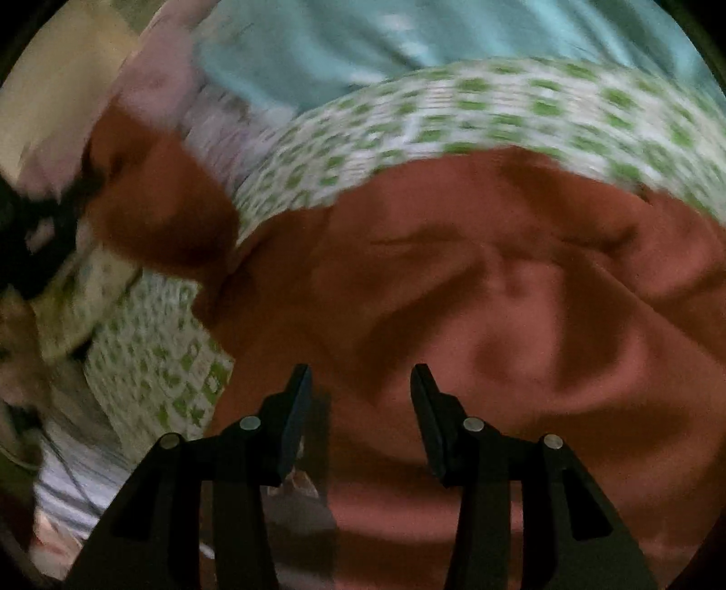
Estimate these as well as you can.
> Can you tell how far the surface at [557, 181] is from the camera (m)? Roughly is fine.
0.15 metres
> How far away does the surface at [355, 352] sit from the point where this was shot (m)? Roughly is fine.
0.19 metres
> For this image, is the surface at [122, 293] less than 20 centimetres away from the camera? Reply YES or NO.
NO
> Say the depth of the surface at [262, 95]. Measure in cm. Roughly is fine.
42 centimetres
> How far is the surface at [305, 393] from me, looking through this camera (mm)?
104 millimetres
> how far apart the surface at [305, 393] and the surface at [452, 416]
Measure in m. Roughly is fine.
0.06 metres
